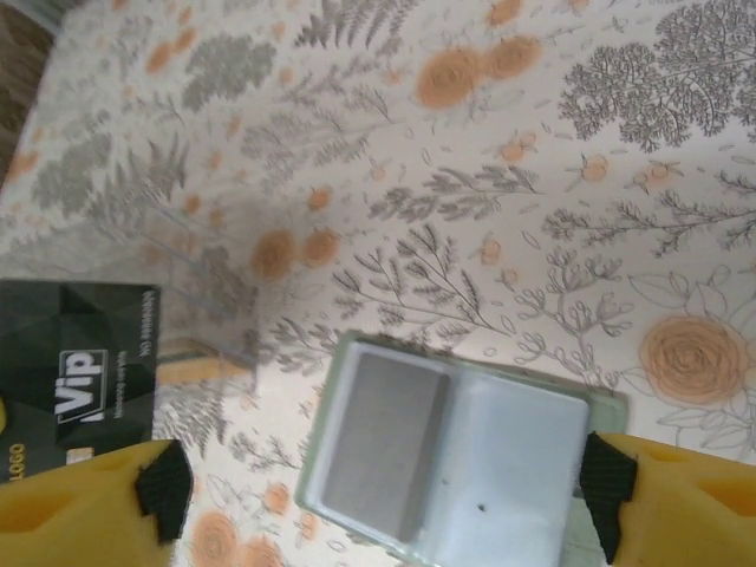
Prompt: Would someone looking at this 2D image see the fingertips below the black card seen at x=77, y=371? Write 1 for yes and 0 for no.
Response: 1

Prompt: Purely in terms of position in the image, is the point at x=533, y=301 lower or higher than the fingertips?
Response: higher

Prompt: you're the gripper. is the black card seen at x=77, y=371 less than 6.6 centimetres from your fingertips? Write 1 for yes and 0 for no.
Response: 0

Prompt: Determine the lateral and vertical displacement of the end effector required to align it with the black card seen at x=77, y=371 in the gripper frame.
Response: left: 11.8 centimetres, down: 3.4 centimetres

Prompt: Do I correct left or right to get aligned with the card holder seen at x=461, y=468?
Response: right

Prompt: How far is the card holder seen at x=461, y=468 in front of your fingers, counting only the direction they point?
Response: 9.6 centimetres

